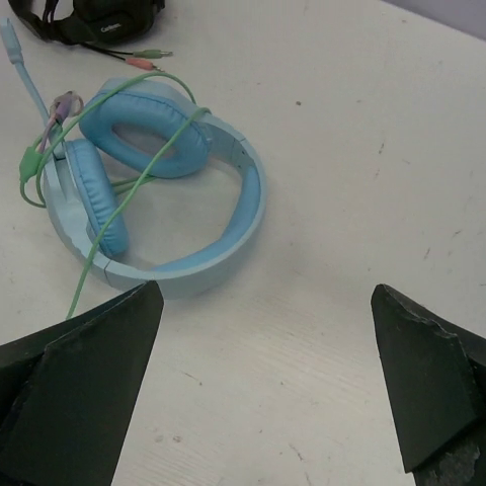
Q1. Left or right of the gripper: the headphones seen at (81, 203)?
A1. left

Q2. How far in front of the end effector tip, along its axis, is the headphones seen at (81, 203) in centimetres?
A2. 14.9

